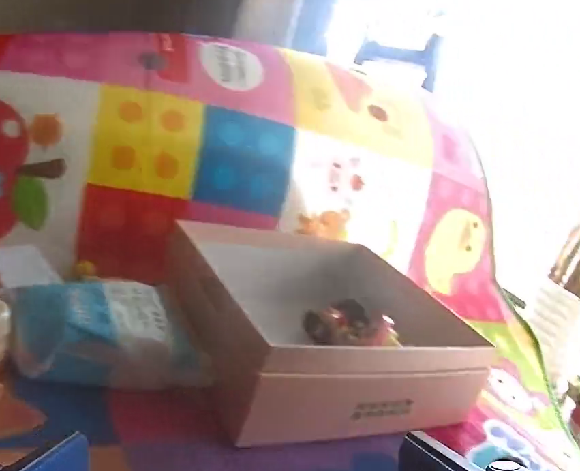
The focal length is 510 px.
Q: Which is the far one, the surface at (563, 370) or the surface at (299, 93)?
A: surface at (563, 370)
Q: Tell me the distance from the viewpoint to the surface at (188, 124). Use inches. Digits only.
A: 18.3
Q: In terms of distance from the camera, by what margin does the surface at (265, 289) exceed the surface at (246, 417), in inches? Digits only.
A: 7.8
Q: Is the surface at (436, 288) less than 20 in away from where the picture was taken? Reply YES or NO.
A: NO
Q: Find the real distance, not the image one, between the surface at (574, 126) and the surface at (436, 288). Use inches. Digits only.
A: 70.9
Q: How far is the surface at (574, 126) from me, looking through this camera, in inches? Digits only.
A: 78.3
